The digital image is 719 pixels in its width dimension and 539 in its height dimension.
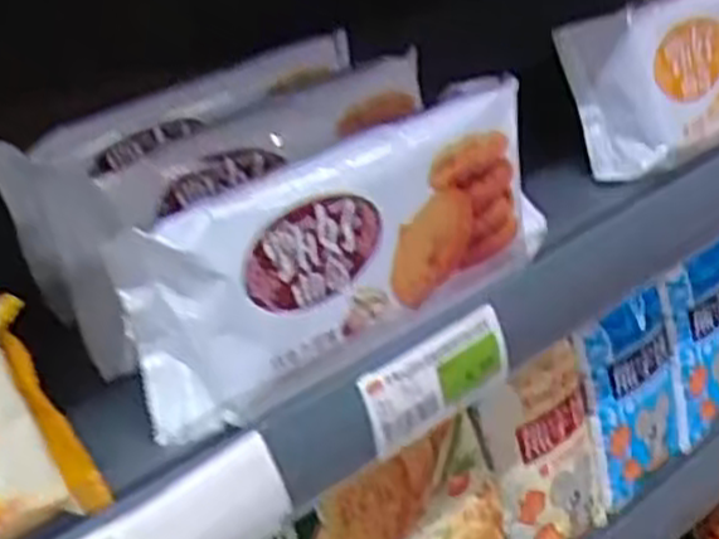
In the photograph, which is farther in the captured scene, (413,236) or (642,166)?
(642,166)

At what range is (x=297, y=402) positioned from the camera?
40.2 cm

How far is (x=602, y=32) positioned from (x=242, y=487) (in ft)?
1.013

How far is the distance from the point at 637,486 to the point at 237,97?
368 mm

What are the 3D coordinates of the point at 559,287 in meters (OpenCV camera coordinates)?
(0.099, 0.009, 0.485)

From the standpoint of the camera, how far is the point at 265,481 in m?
0.396

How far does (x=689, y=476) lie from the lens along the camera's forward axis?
68.7 cm

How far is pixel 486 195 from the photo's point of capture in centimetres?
44.6

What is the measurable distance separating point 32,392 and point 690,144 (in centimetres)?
36.6

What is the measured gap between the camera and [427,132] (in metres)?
0.432

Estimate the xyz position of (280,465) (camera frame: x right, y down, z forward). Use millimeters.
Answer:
(-32, 80, 400)

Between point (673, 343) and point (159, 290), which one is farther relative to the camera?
point (673, 343)

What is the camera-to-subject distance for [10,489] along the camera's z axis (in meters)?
0.332

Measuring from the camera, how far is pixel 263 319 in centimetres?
38.3

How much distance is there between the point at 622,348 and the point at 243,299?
1.058 ft

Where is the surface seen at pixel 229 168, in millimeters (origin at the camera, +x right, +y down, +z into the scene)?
(-57, -44, 429)

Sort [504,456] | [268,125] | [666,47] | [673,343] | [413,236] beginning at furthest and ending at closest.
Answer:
[673,343], [504,456], [666,47], [268,125], [413,236]

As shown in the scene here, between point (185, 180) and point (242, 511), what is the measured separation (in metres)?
0.141

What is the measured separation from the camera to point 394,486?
1.715 ft

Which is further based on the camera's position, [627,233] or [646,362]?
[646,362]

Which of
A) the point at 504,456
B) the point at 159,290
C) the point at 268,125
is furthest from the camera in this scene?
the point at 504,456

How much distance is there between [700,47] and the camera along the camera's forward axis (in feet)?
1.744

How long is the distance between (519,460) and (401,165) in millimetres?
240
